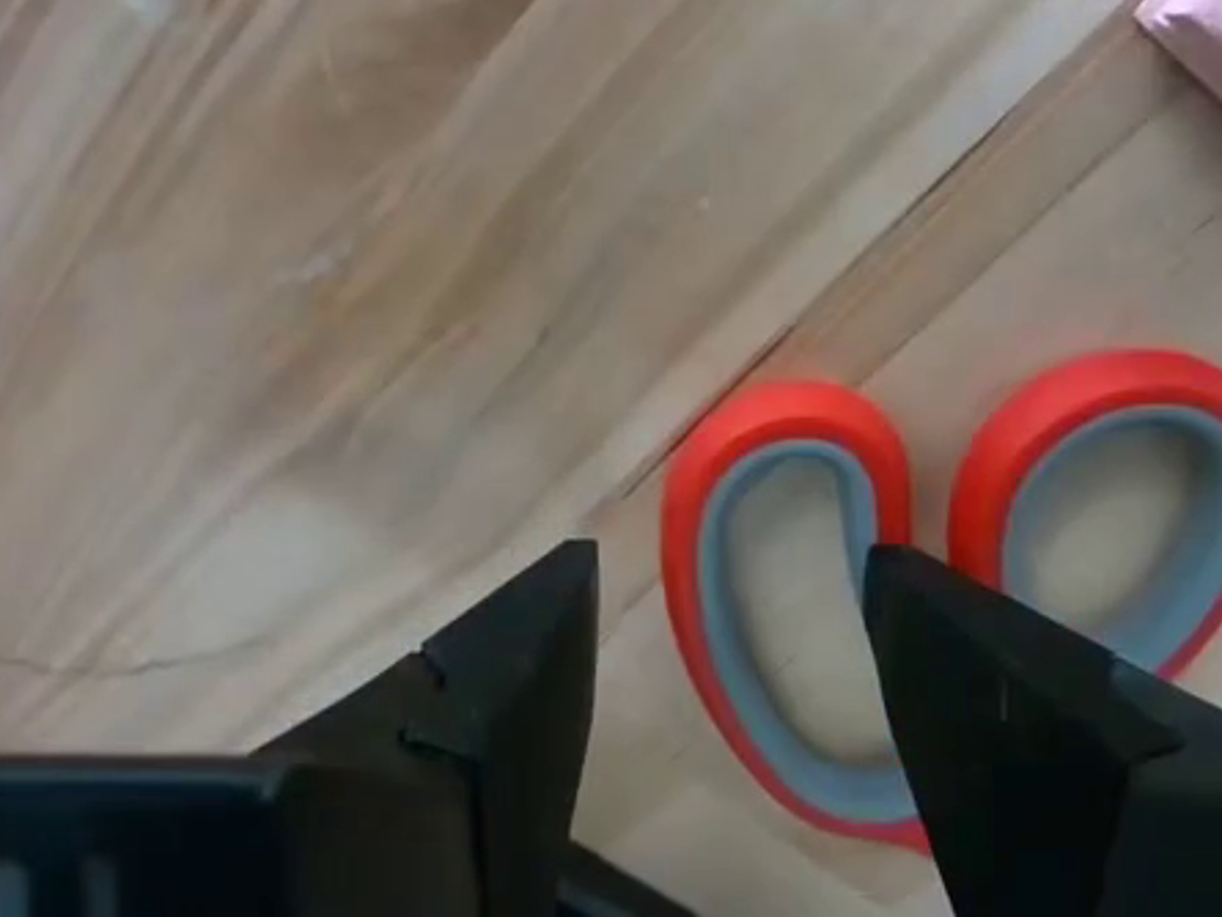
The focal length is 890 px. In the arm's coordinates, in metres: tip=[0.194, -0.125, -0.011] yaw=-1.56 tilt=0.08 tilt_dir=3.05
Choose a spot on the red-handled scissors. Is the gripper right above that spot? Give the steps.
Red-handled scissors: at (967, 547)
Spot straight below the gripper: (749, 563)
Offset right in the image ≈ 0.025 m
Offset up in the image ≈ 0.006 m
Image right, in the arm's axes = (cos(yaw), sin(yaw)) = (cos(-1.56), sin(-1.56)) = (0.011, -1.000)
Image up, in the arm's axes = (-sin(yaw), cos(yaw)) = (1.000, 0.011)
Move = offset right × image right + offset up × image up = 0.025 × (0.011, -1.000) + 0.006 × (1.000, 0.011) = (0.006, -0.025) m
Target = tip + move = (0.194, -0.125) + (0.006, -0.025) = (0.200, -0.150) m
Distance to move = √(0.006² + (-0.025)²) = 0.026 m
Lined up (within 0.02 m)? 0.026 ≥ 0.02, so no
